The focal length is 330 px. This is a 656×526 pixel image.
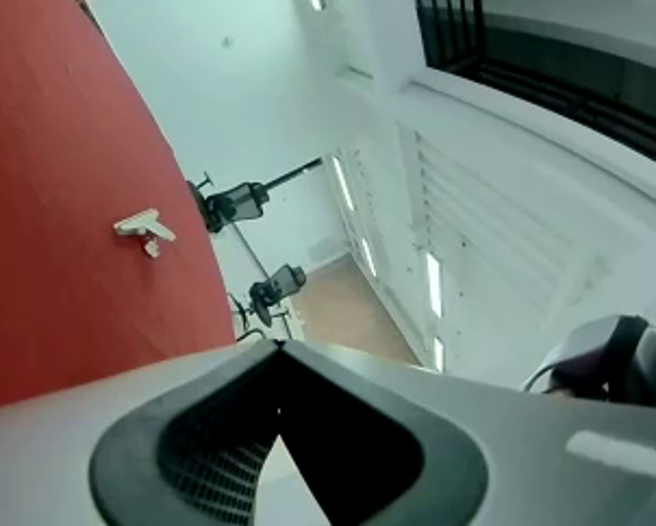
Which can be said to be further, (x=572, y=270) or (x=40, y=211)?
(x=572, y=270)

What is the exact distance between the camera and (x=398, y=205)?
14.522 ft

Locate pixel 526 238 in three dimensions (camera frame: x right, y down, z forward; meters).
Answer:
(1.679, -0.153, 2.644)

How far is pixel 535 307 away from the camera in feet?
9.575

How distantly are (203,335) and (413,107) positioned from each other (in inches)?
114.35

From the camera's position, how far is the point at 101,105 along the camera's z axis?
51.8 cm

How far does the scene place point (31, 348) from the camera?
0.227 m

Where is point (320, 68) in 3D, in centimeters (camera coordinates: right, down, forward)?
(-4.0, -254.5, 384.1)

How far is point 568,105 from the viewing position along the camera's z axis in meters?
2.574

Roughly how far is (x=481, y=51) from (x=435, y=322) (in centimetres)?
378.1

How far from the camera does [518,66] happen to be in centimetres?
325.2

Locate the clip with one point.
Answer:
(144,229)

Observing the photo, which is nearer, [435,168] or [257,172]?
[435,168]

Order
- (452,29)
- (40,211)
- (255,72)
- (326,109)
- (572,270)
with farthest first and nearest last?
(326,109)
(255,72)
(452,29)
(572,270)
(40,211)

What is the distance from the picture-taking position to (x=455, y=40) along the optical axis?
3.099 m

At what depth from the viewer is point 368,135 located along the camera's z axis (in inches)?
167.25

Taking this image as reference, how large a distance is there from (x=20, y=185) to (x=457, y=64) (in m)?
4.188

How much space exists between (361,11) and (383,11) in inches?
9.84
